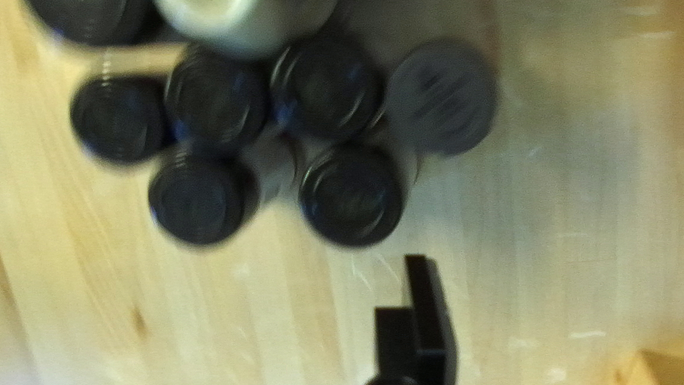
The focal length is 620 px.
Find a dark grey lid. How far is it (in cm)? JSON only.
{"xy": [439, 103], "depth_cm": 23.3}
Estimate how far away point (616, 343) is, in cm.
37.3
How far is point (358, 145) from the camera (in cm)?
25.6
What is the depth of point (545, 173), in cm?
34.6
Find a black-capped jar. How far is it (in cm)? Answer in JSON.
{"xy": [329, 83], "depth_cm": 24.1}
